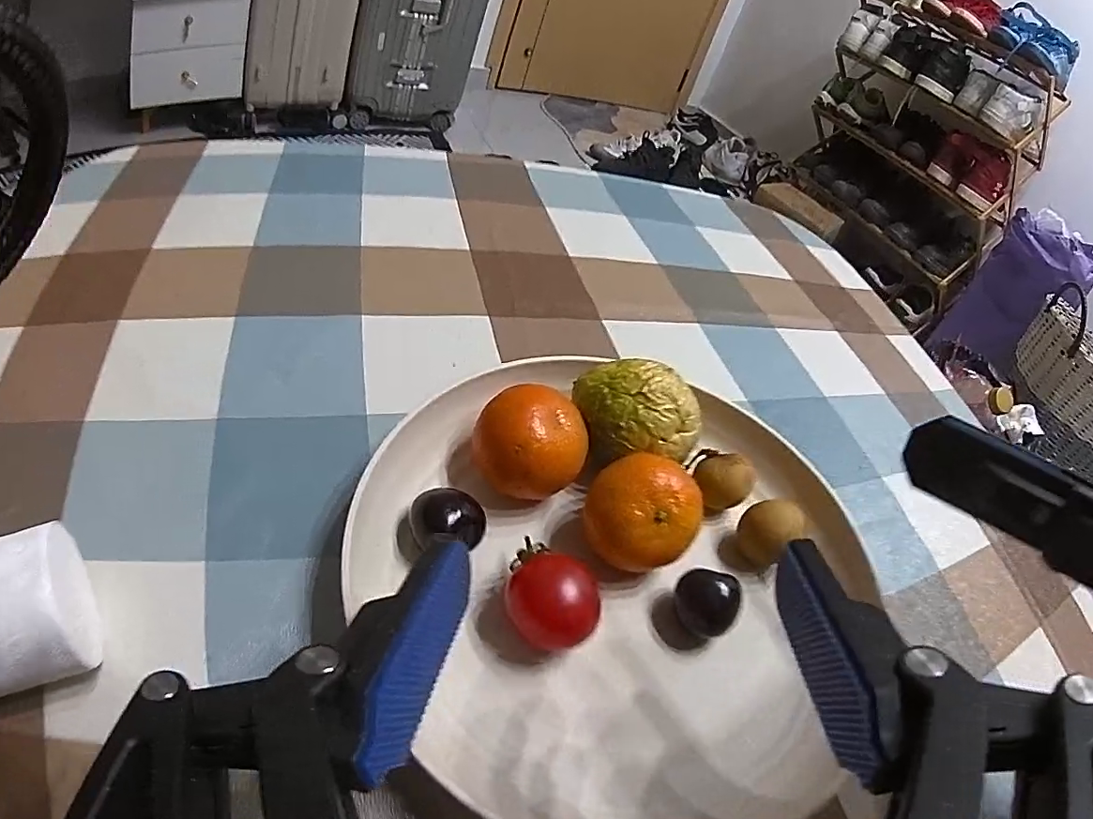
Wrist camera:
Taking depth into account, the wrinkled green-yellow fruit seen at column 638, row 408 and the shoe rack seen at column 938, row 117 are 182.5 cm apart.
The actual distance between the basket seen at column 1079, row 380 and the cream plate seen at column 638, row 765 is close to 117.7 cm.
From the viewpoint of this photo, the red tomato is 18.0 cm away.
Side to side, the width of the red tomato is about 3.4 cm.
